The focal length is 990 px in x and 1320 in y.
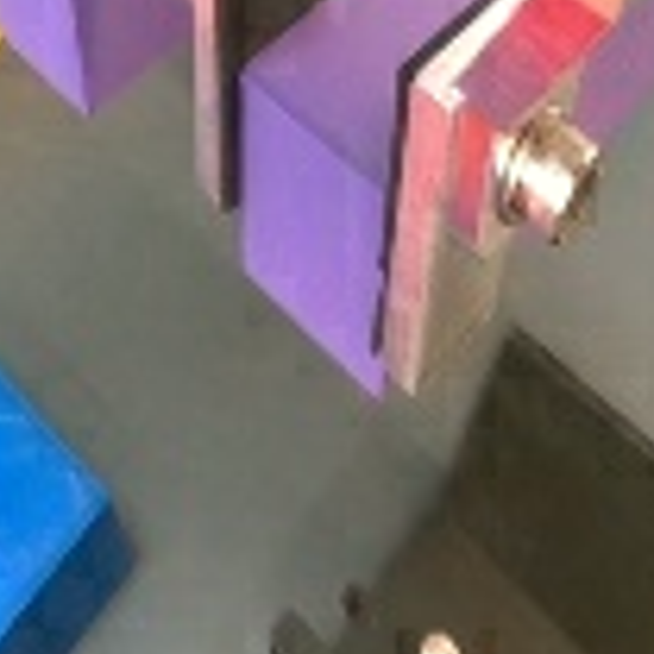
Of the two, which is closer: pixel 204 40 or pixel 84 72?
pixel 204 40

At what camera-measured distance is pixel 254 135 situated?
15.0cm

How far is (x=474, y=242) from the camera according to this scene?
0.396 feet

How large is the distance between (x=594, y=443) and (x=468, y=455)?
32 millimetres

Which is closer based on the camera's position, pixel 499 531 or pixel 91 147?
pixel 499 531

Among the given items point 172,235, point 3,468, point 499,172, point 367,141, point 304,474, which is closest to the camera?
point 499,172

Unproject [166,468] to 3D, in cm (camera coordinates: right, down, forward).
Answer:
(-4.4, 2.9, 26.6)

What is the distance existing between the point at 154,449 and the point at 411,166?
0.162 meters

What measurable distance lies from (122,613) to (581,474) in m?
0.117

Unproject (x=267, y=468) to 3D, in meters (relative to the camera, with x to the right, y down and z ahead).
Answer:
(-0.016, 0.029, 0.265)

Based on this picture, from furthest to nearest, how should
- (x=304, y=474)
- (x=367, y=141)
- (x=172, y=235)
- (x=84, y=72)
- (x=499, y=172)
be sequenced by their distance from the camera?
(x=172, y=235) → (x=304, y=474) → (x=84, y=72) → (x=367, y=141) → (x=499, y=172)

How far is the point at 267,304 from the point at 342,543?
6.1cm

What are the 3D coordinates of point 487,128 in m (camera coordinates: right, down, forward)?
(0.018, -0.016, 0.113)

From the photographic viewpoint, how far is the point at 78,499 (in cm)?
22.9

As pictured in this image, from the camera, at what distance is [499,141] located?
0.113 m

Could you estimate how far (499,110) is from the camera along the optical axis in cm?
11.4

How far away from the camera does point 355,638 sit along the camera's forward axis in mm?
237

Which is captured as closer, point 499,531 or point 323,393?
point 499,531

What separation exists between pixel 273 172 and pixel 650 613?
0.424 feet

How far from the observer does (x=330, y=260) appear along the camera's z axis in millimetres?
149

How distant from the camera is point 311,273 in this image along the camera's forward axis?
6.04 inches

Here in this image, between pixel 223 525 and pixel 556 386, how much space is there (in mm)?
90

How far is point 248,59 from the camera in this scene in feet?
0.493
